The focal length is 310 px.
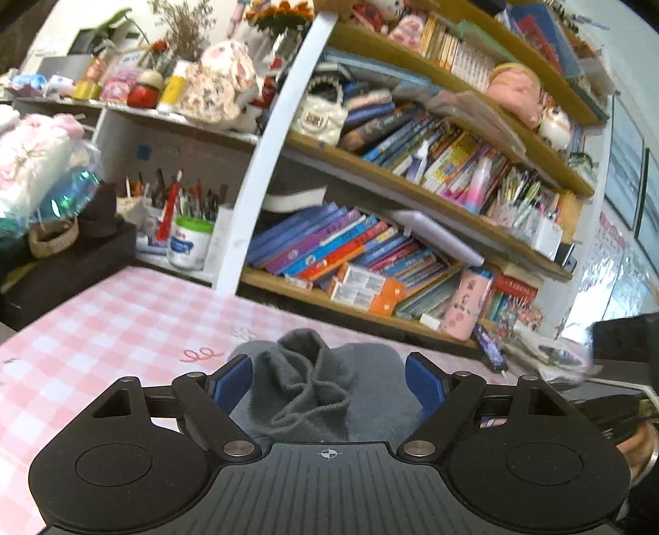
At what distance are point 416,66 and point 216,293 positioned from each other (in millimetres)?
627

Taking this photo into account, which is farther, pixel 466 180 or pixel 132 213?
pixel 466 180

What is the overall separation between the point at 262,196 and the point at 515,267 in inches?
27.88

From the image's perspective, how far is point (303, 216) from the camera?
644 mm

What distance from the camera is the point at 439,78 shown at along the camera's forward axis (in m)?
0.53

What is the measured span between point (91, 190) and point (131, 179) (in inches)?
14.35

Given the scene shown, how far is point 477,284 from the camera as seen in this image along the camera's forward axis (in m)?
0.67

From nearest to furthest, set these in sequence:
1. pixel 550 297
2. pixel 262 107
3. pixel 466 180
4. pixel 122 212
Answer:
pixel 122 212
pixel 262 107
pixel 466 180
pixel 550 297

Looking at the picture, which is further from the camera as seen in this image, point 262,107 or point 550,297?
point 550,297

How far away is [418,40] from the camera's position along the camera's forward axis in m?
0.50

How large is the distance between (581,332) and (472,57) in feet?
4.85

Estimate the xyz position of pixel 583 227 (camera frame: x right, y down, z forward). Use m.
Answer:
(0.816, -0.182, 0.730)

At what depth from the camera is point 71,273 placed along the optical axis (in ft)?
1.03

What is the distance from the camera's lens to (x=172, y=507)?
0.04 m

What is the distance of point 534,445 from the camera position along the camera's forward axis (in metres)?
0.05

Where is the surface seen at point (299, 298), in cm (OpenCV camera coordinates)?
(-6.2, 3.0, 61.3)

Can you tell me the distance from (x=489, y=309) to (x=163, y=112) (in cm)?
101.7

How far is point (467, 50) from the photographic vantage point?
1.946 ft

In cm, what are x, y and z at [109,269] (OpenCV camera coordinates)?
(-37.3, -2.4, 42.2)

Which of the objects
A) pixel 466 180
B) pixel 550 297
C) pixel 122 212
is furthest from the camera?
pixel 550 297

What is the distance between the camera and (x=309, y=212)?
64.5 cm

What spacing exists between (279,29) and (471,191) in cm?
66.4

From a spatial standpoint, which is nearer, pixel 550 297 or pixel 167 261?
pixel 167 261
